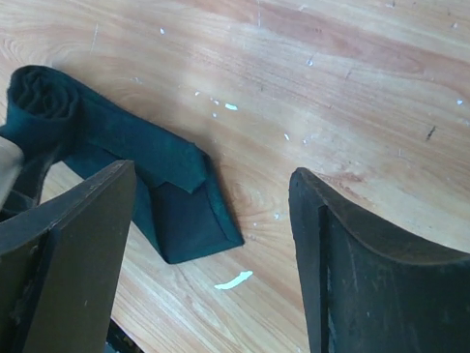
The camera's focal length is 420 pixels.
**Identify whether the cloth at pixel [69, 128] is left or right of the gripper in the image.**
Left.

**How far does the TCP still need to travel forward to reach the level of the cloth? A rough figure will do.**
10cm.

